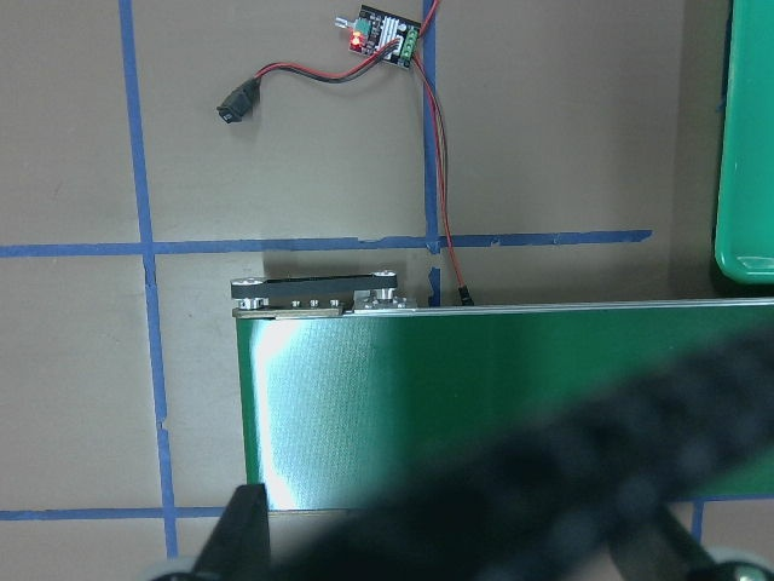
the small controller board seen at 375,29 left-right relation to gripper:
Left.
the small controller board seen at 375,29 above/below tool axis (wrist cam):
0.231 m up.
jaw tips to the small controller board seen at 375,29 forward along the gripper's axis:
0.310 m.
